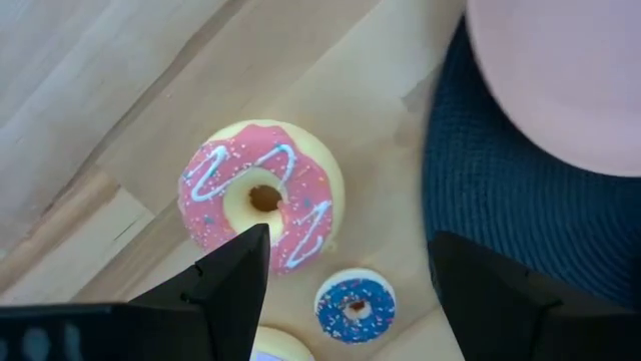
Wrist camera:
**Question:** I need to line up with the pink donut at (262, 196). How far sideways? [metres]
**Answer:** Left by 0.043 m

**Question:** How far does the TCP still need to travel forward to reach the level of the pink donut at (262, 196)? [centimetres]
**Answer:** 6.8 cm

